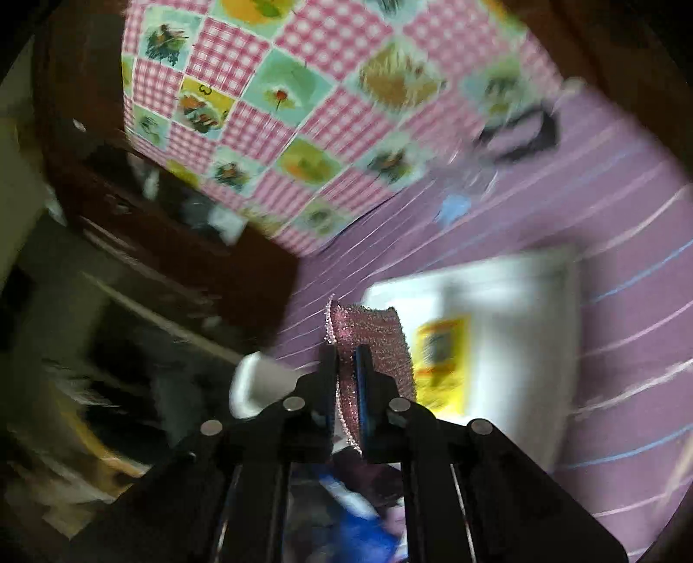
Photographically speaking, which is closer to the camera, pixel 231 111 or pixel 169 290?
pixel 231 111

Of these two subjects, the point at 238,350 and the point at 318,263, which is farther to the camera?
the point at 238,350

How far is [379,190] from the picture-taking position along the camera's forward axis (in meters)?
0.523

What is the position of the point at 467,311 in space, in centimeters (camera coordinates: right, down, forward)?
(12.4, 2.6, 24.5)

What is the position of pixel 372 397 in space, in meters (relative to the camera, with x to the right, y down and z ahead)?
(0.010, 0.038, 0.084)

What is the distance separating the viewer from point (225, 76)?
11.91 inches

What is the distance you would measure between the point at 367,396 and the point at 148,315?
2305 mm

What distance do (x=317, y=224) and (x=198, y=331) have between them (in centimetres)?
213.4

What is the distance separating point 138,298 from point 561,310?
2834mm

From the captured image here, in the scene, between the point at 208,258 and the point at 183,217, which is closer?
the point at 183,217

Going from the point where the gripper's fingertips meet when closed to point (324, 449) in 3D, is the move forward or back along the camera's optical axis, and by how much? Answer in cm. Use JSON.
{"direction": "back", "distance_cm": 6.3}

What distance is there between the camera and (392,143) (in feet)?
1.376

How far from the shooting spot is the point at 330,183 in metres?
0.523

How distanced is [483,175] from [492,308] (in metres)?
0.190

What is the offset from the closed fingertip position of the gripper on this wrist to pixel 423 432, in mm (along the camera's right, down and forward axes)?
(21, 4, -66)

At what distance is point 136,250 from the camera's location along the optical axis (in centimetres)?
103.6

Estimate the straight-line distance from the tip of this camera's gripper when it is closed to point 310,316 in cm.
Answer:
46.4

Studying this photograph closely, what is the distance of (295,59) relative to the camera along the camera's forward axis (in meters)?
0.281

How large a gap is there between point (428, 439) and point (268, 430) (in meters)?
0.044

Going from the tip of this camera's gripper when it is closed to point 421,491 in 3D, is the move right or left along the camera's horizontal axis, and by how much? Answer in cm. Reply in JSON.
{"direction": "right", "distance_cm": 1.6}

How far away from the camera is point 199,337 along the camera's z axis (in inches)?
85.93

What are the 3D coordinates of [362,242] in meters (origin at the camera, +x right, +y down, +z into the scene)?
(0.040, -0.088, 0.541)

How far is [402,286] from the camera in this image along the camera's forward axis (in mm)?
322

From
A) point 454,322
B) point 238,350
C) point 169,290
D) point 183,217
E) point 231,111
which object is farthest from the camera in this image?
point 238,350

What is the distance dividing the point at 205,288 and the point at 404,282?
117.1cm

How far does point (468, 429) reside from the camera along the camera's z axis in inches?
2.48

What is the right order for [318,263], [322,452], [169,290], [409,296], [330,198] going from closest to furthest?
1. [322,452]
2. [409,296]
3. [330,198]
4. [318,263]
5. [169,290]
